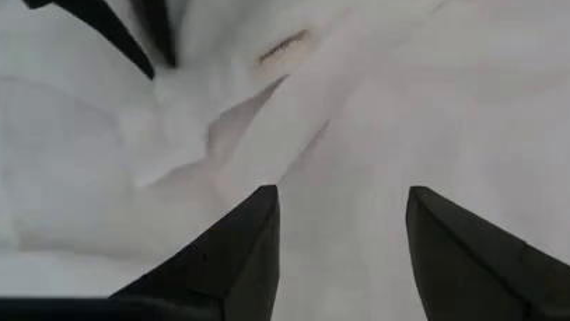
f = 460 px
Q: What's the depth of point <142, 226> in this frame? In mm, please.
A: About 274 millimeters
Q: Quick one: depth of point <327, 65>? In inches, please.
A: About 10 inches
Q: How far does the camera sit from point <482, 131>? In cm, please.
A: About 23 centimeters
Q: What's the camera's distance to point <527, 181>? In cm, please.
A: About 22 centimeters
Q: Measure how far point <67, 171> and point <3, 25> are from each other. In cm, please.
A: About 13 centimeters
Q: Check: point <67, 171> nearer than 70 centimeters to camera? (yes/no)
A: Yes
